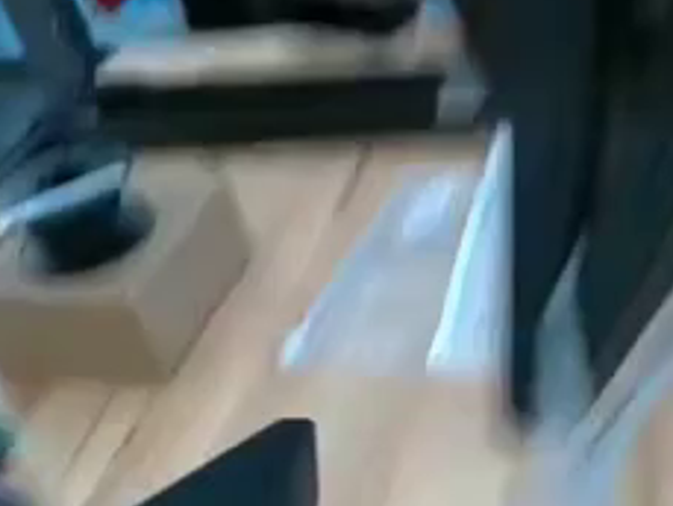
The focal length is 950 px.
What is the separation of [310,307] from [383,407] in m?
0.09

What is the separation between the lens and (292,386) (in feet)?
1.43

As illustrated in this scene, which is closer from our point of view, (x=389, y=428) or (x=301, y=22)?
(x=301, y=22)

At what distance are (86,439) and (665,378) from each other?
0.26 m

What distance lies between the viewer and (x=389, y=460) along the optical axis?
38.2 cm

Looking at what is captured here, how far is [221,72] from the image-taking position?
28.06 inches

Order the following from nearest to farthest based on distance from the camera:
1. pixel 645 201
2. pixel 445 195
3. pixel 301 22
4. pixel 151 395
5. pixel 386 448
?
pixel 645 201
pixel 301 22
pixel 386 448
pixel 151 395
pixel 445 195

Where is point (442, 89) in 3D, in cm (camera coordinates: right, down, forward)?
(6.9, -10.3, 60.6)

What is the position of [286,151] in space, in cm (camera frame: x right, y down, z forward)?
(-3.0, -6.5, 62.7)

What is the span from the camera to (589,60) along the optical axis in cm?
14.5

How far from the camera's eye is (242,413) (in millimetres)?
429

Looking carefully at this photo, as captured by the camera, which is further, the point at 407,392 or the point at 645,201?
the point at 407,392

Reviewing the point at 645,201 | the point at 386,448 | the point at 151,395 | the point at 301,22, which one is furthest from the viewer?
the point at 151,395

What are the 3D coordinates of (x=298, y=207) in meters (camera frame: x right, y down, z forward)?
(-0.020, -0.026, 0.564)

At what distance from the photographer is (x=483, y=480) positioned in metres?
0.36

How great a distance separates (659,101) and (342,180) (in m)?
0.44

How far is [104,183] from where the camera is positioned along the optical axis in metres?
0.46

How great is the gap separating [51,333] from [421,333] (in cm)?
17.2

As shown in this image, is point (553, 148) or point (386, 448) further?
point (386, 448)

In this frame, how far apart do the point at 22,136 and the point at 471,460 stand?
44.8 centimetres

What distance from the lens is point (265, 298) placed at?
498mm

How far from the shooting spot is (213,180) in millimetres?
505
